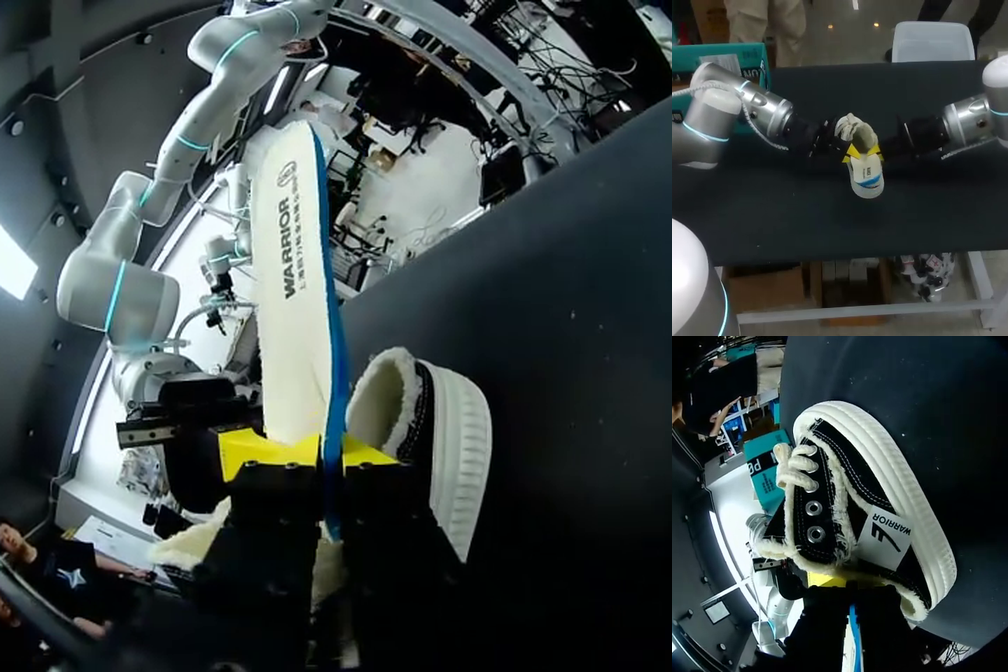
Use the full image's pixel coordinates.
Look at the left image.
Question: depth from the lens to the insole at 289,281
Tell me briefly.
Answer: The camera is 0.4 ft from the insole at 289,281.

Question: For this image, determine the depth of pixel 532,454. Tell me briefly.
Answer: It's roughly 0.3 ft from the lens.

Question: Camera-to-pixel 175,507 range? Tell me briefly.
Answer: I'd estimate 9.9 ft.

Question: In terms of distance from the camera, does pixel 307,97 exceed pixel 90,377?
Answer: Yes.

